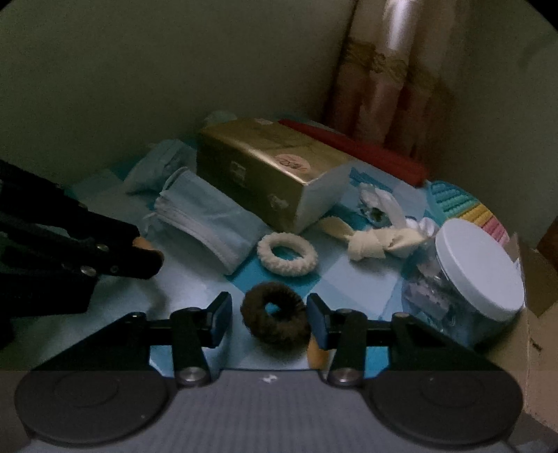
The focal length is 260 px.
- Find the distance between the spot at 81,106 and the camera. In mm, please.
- 200 mm
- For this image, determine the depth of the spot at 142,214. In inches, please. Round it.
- 9 in
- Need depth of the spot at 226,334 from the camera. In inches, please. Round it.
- 6 in
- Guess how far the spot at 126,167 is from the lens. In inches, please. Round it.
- 11 in
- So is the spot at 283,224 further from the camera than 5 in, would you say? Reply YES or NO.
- YES
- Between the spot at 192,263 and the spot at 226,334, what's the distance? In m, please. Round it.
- 0.06 m
